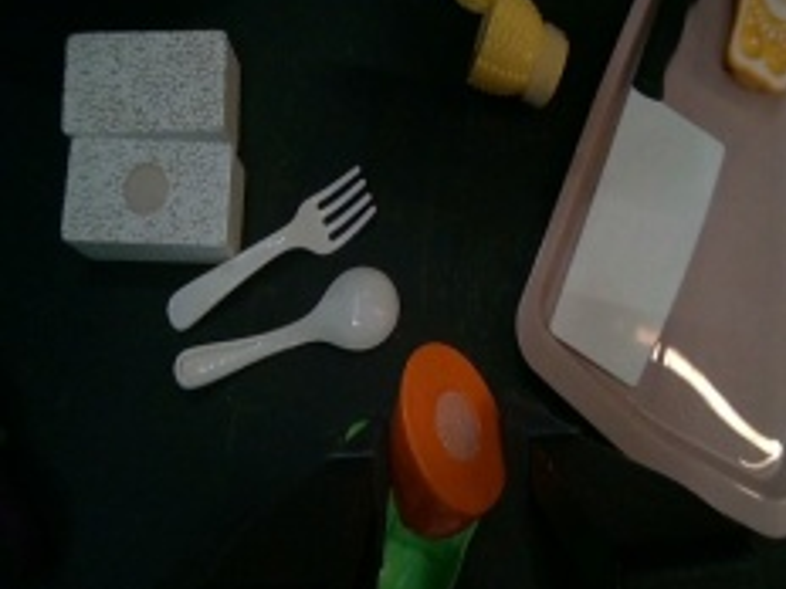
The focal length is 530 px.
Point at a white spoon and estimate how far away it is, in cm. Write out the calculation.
Pixel: (360, 309)
Opposite edges: (206, 384), (394, 292)
Apparent span = √((394 - 206)² + (384 - 292)²) = 209 px
Actual span ≈ 8.2 cm
Depth = focal length · actual span / apparent span = 530 · 8.2 / 209 = 20.8 cm
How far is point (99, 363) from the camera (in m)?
0.22
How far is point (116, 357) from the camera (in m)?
0.22
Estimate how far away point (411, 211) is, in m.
0.23
